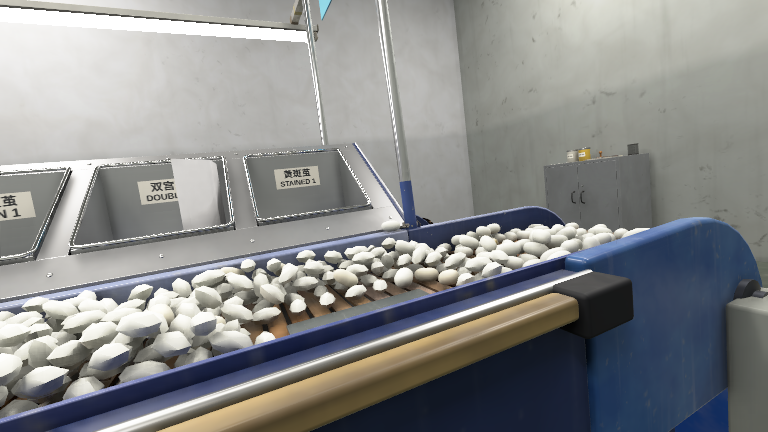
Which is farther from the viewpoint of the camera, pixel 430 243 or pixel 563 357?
pixel 430 243

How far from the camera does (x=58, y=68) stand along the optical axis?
3.161m

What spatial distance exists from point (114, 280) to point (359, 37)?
15.322 ft

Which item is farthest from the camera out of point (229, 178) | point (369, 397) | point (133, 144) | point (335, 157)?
point (133, 144)

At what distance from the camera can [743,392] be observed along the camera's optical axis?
0.435 meters

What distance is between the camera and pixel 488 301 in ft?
0.929

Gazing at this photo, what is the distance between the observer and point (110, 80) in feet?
10.917

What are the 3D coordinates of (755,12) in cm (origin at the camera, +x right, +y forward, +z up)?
(258.2, 226.5, 141.4)

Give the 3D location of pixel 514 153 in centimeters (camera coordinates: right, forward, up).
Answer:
(174.7, 436.3, 83.7)

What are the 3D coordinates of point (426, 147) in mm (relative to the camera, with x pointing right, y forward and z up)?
(637, 4885, 1027)

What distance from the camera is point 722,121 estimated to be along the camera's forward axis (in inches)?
98.31

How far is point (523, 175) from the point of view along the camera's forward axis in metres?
4.282

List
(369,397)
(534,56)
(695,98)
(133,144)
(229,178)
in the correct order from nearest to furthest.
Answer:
(369,397) < (229,178) < (695,98) < (133,144) < (534,56)

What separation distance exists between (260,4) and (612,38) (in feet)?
12.515

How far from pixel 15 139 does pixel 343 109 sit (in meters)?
3.262

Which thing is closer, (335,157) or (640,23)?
(335,157)

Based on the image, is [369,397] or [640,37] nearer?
[369,397]

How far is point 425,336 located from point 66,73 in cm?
455.2

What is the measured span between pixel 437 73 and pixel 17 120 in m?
4.802

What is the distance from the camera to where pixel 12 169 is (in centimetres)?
57.4

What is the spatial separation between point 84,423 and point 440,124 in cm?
512.8

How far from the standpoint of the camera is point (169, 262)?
0.482m

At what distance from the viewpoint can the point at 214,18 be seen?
1102 millimetres
